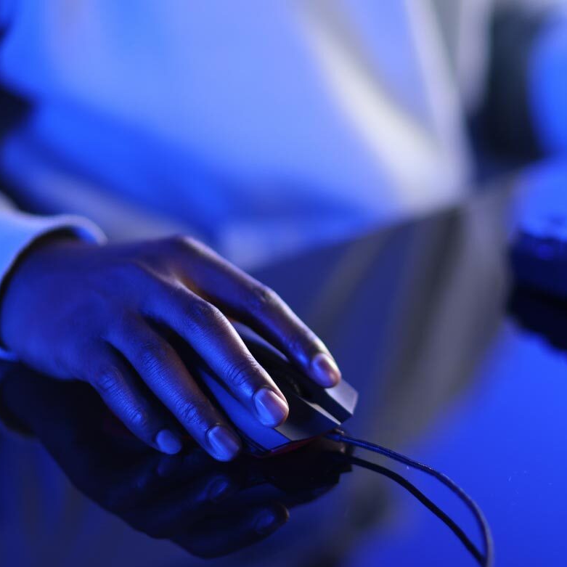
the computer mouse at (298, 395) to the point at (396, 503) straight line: 74 mm
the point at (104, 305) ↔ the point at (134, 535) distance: 144 mm
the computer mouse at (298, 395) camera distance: 866 mm
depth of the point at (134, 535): 818 mm
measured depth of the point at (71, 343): 910 mm
